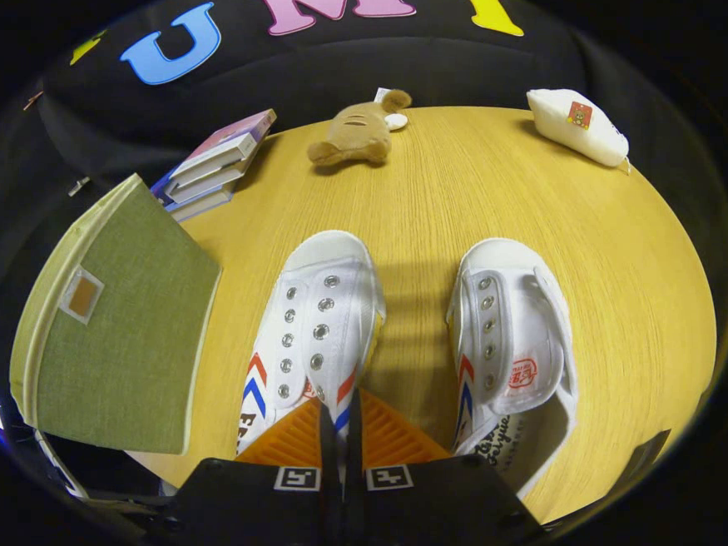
What's the z-distance of the point at (242, 216) from the camera? Round it. Reply in plain English.
Answer:
From where the picture was taken, the point at (242, 216) is about 37 cm away.
How far is the point at (259, 260) located from the point at (242, 216)? Round it. Reply in plain English.
Answer:
distance from the point at (259, 260) to the point at (242, 216) is roughly 12 cm
is the camera less than 10 cm away from the point at (140, 349)
Answer:
No.
Which of the point at (259, 260) and the point at (349, 339) is the camera farther from? Reply in plain English.
Answer:
Of the point at (259, 260) and the point at (349, 339), the one farther from the camera is the point at (259, 260).
